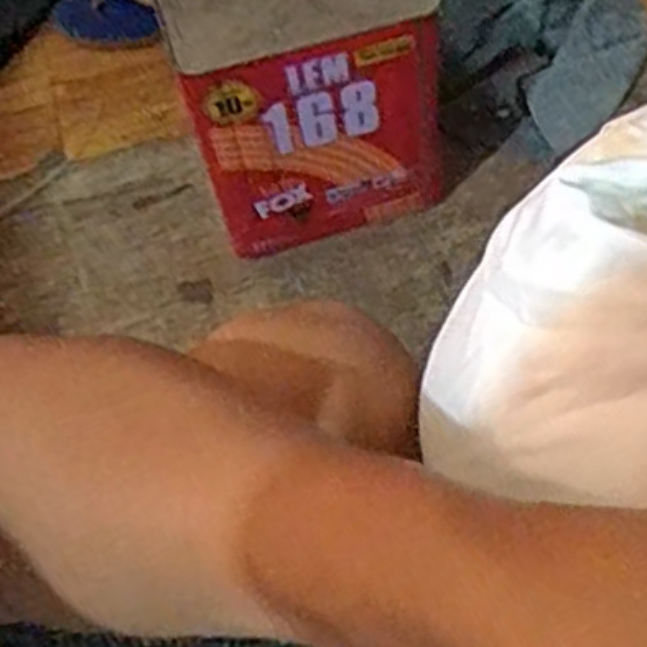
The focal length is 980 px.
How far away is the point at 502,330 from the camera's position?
1.004 feet

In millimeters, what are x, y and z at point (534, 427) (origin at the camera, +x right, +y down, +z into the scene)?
(64, 31, 293)

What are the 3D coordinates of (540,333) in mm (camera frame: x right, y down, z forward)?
(65, 3, 288)

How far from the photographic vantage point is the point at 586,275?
27.3 centimetres

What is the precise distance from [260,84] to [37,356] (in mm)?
537

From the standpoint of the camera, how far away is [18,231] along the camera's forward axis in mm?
1075

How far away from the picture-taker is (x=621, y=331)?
0.261 meters

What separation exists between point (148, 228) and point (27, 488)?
0.775m

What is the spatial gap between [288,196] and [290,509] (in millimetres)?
735

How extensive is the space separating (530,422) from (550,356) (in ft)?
0.075

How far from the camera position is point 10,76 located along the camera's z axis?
1139 mm

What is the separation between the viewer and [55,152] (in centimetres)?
115.8

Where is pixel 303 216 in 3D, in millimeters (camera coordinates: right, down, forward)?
(-18, -107, 987)

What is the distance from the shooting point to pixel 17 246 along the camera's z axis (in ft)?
3.506

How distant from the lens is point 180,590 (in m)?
0.295

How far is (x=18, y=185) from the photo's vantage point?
1.108 metres

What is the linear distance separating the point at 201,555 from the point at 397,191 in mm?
752
